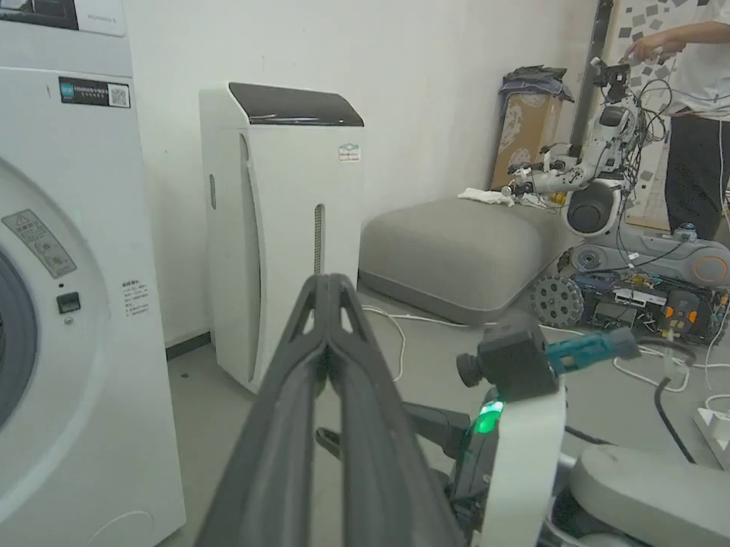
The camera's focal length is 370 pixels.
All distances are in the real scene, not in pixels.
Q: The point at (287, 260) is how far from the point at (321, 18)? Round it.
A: ~81 centimeters
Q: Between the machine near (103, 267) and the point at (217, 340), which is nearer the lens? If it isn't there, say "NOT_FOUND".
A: The nearer one is the machine near (103, 267).
